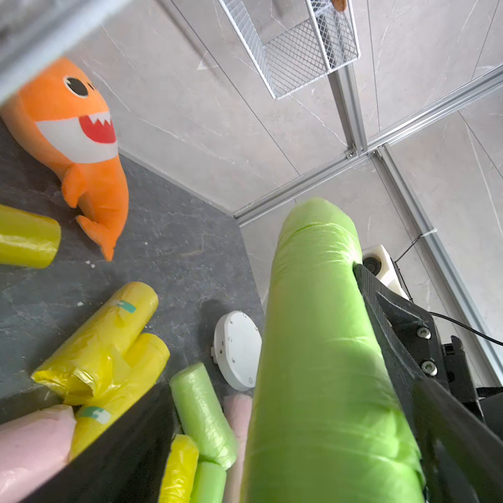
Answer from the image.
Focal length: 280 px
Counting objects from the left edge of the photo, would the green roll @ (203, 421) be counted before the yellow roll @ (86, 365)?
No
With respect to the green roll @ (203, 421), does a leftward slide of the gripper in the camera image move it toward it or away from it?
Toward it
